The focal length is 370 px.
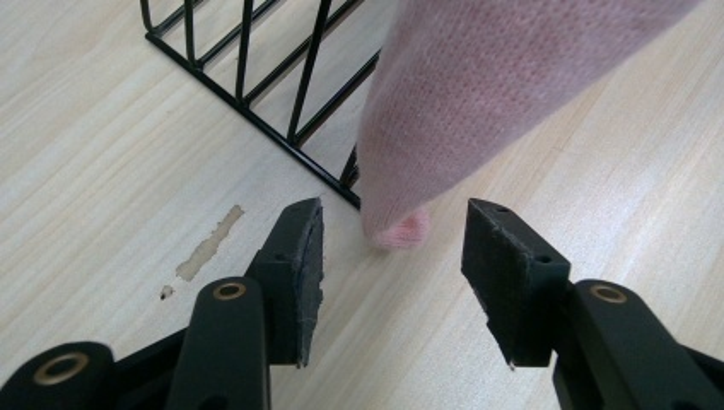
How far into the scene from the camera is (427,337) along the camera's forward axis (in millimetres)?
158

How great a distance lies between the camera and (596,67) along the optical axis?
0.214ft

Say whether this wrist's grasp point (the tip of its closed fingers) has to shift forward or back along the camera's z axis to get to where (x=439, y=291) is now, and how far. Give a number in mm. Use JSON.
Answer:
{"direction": "forward", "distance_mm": 50}

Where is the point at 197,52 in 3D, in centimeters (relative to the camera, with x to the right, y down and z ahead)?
(-8.5, -7.9, 19.1)

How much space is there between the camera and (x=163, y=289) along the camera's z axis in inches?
6.24

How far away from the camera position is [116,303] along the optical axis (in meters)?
0.157

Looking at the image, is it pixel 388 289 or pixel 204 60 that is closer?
pixel 388 289

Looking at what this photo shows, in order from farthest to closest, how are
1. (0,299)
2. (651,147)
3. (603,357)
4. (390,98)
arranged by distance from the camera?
1. (651,147)
2. (0,299)
3. (390,98)
4. (603,357)

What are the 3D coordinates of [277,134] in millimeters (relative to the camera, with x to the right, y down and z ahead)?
(-40, -34, 175)

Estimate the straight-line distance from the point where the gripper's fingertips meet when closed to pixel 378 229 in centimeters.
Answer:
1.3

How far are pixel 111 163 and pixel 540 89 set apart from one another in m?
0.183

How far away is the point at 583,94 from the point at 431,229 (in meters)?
0.110

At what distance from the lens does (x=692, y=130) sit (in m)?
0.188

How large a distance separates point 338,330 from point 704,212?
18.2 centimetres

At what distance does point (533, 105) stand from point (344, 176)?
0.101 metres

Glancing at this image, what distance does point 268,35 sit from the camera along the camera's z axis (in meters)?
0.195

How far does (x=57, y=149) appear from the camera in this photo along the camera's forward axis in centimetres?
17.4

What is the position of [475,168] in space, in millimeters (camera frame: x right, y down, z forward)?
(27, -9, 89)

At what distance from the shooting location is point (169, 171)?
0.172m

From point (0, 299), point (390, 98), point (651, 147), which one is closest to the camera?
point (390, 98)

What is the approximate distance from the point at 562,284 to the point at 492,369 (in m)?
0.101

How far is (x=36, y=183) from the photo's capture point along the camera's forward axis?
16.9 cm

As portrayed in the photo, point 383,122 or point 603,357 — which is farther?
point 383,122

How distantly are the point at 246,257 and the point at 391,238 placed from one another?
6.6cm

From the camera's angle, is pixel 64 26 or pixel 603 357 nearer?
pixel 603 357

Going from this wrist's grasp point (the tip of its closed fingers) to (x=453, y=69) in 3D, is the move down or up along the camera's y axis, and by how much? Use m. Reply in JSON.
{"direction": "up", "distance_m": 0.033}

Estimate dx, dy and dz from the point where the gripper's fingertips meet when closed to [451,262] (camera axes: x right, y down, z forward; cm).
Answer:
(3.1, 1.8, 5.3)
